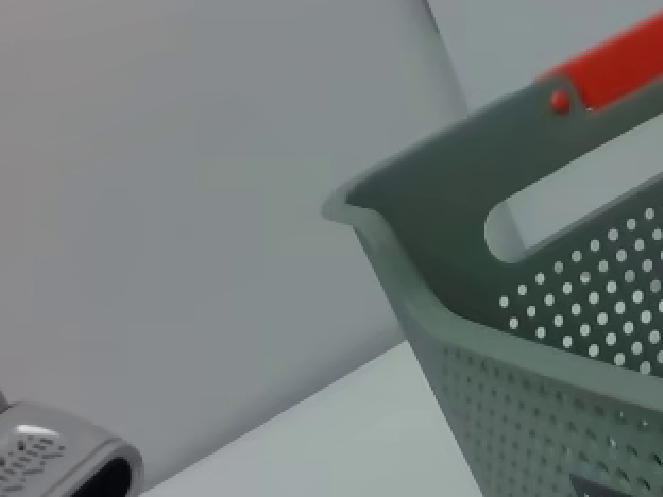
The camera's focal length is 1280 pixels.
Give me the depth of pixel column 555, row 266.
1: 1.448 m 2: 2.363 m 3: 0.887 m 4: 0.544 m
4: 0.544 m
How far is pixel column 525, row 383 away from pixel column 209, row 7?
1: 1.135 m 2: 2.403 m 3: 0.536 m 4: 0.253 m
3: 0.536 m
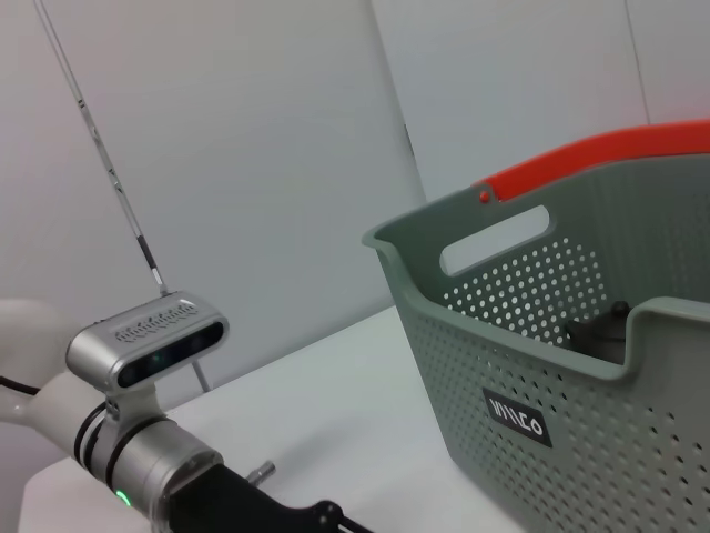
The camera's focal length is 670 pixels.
Give me the depth of pixel column 428, row 386.
1: 0.111 m 2: 0.499 m 3: 0.052 m 4: 0.235 m
2: 0.499 m
How far is pixel column 54, row 174 away from pixel column 69, row 22?
1: 0.263 m 2: 0.169 m 3: 0.108 m
2: 0.169 m
